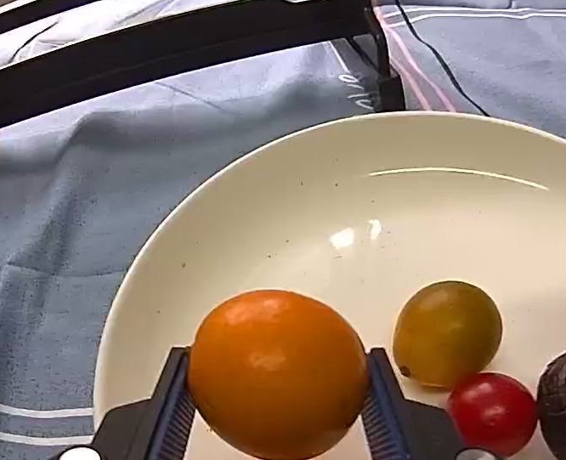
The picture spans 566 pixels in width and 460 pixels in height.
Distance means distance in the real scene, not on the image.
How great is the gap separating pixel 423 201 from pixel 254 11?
0.177 meters

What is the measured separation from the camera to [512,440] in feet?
0.487

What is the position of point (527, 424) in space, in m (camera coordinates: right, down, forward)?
(0.080, 0.063, 0.148)

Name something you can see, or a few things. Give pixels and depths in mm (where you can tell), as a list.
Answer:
- cherry tomato (492, 413): 150 mm
- yellow-green fruit (446, 332): 169 mm
- white plate (368, 184): 256 mm
- black cable (419, 38)
- black stand (131, 58): 328 mm

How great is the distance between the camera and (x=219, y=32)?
331mm

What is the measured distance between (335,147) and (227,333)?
0.563 ft

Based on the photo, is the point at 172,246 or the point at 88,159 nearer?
the point at 172,246

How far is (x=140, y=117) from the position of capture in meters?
0.349

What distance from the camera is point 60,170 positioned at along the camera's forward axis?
12.09 inches

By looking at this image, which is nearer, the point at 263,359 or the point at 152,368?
the point at 263,359

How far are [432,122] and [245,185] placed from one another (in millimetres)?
101

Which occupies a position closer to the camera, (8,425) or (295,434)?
(295,434)

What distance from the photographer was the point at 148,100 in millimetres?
363

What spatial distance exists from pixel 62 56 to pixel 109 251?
14.9 centimetres

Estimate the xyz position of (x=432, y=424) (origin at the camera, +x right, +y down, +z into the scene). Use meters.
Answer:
(0.028, 0.036, 0.089)

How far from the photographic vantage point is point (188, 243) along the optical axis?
0.227m

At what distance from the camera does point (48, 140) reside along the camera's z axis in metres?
0.344

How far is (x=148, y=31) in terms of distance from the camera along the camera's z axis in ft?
1.054
